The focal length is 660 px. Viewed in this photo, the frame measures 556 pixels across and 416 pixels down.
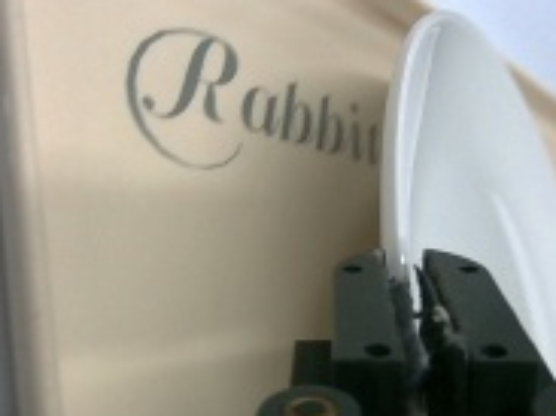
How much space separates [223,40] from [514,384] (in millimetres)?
107

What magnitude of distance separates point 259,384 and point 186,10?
0.268 feet

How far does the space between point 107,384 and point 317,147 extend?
88 mm

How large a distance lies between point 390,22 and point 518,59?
0.492 feet

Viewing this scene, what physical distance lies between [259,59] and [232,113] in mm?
21

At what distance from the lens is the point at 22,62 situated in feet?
0.34

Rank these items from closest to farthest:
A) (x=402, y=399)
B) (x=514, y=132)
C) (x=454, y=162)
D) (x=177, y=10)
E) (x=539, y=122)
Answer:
(x=402, y=399) → (x=177, y=10) → (x=454, y=162) → (x=514, y=132) → (x=539, y=122)

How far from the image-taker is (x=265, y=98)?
16.3 cm

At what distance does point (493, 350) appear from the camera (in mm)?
80

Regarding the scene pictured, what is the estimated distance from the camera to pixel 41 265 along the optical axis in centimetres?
9.6

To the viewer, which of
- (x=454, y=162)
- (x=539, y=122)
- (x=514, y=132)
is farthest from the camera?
(x=539, y=122)

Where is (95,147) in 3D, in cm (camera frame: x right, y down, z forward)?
(-3.1, -1.0, 12.1)

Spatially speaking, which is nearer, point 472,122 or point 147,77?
point 147,77

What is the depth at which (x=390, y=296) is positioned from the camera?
0.11m

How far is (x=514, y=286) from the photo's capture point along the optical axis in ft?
0.82

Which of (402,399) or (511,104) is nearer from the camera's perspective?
(402,399)

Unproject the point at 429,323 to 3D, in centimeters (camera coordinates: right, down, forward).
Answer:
(2.2, 1.7, 9.4)

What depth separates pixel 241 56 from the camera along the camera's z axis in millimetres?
160

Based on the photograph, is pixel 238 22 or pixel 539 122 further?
pixel 539 122

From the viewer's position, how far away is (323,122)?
0.18 meters

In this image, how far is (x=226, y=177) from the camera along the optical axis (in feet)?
0.47

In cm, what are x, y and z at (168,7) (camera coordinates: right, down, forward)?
(-2.2, -4.2, 14.6)
